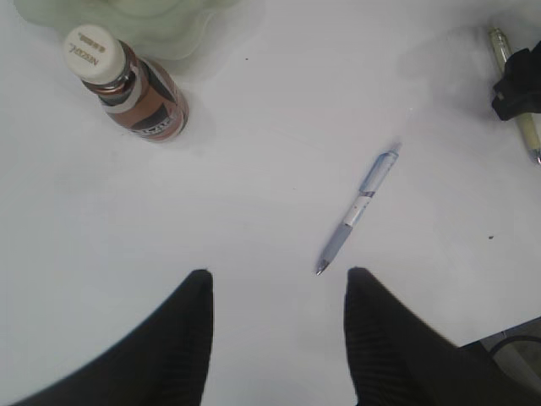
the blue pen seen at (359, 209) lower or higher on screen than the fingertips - Higher.
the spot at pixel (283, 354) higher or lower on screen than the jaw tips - Lower.
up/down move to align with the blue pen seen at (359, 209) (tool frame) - Down: 8.7 cm.
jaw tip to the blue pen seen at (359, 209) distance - 28.7 cm.
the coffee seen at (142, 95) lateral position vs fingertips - Left: 9.5 cm.
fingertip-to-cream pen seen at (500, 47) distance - 40.7 cm.
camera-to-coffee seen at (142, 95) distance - 29.5 cm.
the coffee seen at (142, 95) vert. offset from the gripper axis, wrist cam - Up: 2.9 cm.
